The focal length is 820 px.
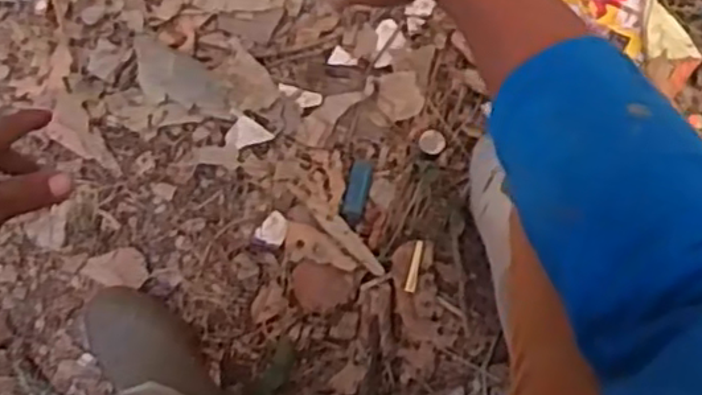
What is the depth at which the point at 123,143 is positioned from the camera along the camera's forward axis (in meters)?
0.972

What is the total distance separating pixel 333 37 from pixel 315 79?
0.055 meters

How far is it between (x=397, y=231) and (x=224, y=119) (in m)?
0.243

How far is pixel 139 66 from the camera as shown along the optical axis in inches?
38.43

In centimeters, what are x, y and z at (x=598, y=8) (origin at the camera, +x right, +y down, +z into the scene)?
(27.6, -21.1, 91.3)

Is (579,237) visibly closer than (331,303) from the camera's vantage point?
Yes

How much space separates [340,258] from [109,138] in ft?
1.023

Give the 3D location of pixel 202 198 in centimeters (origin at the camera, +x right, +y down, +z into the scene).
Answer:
(-17.2, 0.2, 95.8)

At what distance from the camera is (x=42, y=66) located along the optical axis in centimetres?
99.0

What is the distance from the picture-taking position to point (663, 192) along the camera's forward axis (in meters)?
0.348

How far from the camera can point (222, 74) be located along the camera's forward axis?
967 millimetres

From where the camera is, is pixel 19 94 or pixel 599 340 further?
pixel 19 94

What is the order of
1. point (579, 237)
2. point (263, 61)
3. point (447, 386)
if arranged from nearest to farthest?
point (579, 237)
point (447, 386)
point (263, 61)

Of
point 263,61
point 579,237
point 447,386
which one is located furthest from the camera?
point 263,61

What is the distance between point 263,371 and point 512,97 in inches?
24.02

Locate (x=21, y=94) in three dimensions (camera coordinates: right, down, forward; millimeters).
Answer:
(-392, -123, 980)

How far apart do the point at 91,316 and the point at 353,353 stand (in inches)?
11.81

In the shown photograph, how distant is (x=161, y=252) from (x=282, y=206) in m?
0.148

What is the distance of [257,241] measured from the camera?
0.932m

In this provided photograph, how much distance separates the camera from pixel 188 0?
97.9 centimetres

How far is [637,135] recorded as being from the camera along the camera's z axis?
36.4 cm

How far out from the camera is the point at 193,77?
970mm

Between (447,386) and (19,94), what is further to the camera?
(19,94)
